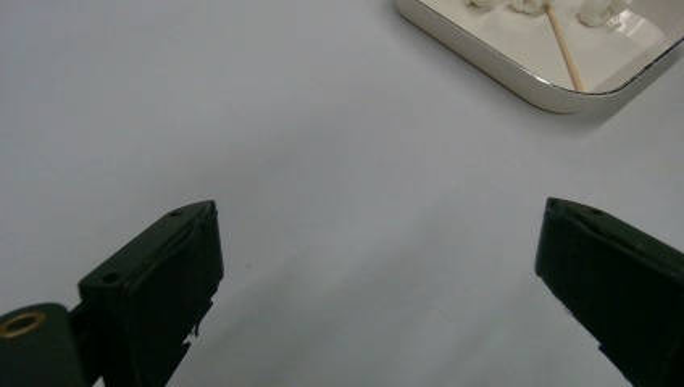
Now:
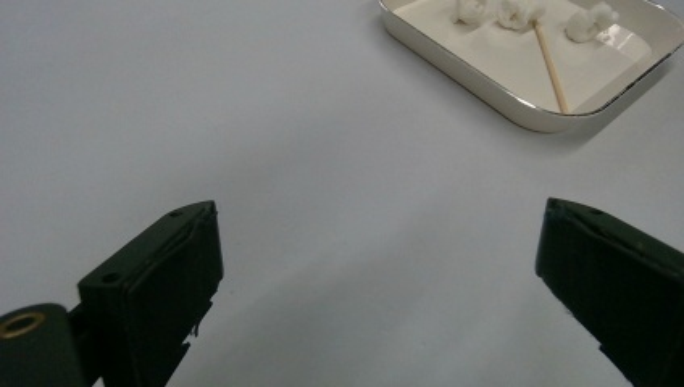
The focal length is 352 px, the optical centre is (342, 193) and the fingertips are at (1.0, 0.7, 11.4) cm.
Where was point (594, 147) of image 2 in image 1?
[611, 128]
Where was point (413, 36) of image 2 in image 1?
[427, 15]
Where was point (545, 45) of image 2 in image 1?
[558, 29]
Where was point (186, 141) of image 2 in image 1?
[191, 130]
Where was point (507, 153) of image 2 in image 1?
[523, 134]
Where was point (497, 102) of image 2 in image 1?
[512, 82]
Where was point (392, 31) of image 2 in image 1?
[405, 12]
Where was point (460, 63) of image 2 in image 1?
[475, 41]
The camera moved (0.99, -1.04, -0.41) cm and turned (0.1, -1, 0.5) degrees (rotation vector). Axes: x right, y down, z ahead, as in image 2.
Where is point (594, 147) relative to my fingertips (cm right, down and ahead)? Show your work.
Match in image 1: (611, 128)
Lens distortion: small
Corrected for the turn = (611, 128) rotated by (-0.1, 1, -0.5) degrees = (620, 125)
Parallax in x = 620 - 594 = 26 px
Pixels from centre = 620 - 342 = 278 px
Depth = (focal length × move right - pixels from centre × move ahead) / parallax = (352 × 0.99 - 278 × (-0.41)) / 26 = (348.48 - (-113.98)) / 26 = 462.46 / 26 = 17.8 cm
Right of the camera ≈ 12.9 cm
Down from the camera ≈ -2.4 cm
From the fingertips = (right, down, depth) - fingertips = (12.9, -2.4, 17.8) - (1.0, 0.7, 11.4) = (11.9, -3.1, 6.4) cm
Would the fingertips close on that exact spot? no
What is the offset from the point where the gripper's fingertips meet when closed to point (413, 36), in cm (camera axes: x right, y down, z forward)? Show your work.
Match in image 1: (427, 15)
Lens distortion: small
Corrected for the turn = (427, 15) rotated by (-0.1, 1, -0.5) degrees = (432, 14)
Parallax in y = 14 - 36 = -22 px
Pixels from centre = 14 - 193 = -179 px
Depth = (focal length × move down - pixels from centre × move ahead) / parallax = (352 × (-1.04) - (-179) × (-0.41)) / (-22) = (-366.08 - 73.39) / (-22) = -439.47 / (-22) = 20.0 cm
Right of the camera = (x - centre x) × depth / focal length = (413 - 342) × 20.0 / 352 = 4.0 cm
Down from the camera = (y - centre y) × depth / focal length = (36 - 193) × 20.0 / 352 = -8.9 cm
From the fingertips = (right, down, depth) - fingertips = (4.0, -8.9, 20.0) - (1.0, 0.7, 11.4) = (3.0, -9.6, 8.6) cm
Would the fingertips close on that exact spot? no
